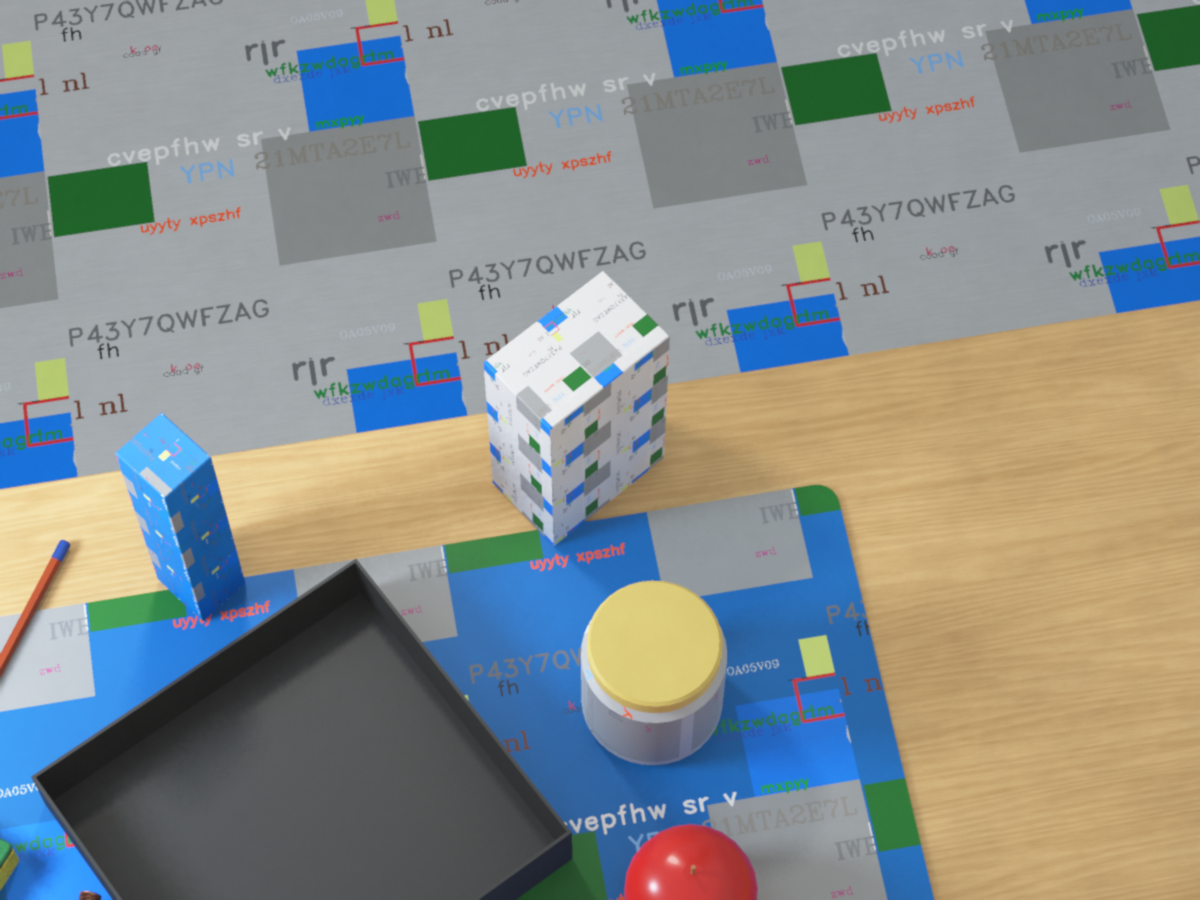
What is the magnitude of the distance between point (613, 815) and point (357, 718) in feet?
0.564

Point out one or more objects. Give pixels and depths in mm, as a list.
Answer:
- bin (308, 773): 1788 mm
- jar (653, 673): 1714 mm

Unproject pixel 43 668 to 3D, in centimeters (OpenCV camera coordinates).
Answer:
(-35.2, 13.8, 182.2)

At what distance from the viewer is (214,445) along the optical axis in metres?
2.774

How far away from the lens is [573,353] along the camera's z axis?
1.732 meters

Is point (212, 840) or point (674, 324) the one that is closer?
point (212, 840)

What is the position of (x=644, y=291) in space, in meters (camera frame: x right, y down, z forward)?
(0.044, -0.157, 2.849)

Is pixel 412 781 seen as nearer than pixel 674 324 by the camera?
Yes

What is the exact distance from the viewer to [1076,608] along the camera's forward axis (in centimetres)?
184.4

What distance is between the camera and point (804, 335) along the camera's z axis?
2828mm

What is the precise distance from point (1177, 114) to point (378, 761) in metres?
1.463

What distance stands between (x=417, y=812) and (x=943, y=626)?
13.98 inches

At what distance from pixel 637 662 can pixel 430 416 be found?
3.602 ft

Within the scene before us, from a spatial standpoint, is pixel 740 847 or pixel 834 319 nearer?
pixel 740 847

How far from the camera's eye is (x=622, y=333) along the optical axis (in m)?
1.738

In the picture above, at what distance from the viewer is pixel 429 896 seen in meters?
1.753

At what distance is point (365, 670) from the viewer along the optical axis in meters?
1.818

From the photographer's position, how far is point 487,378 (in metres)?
1.744
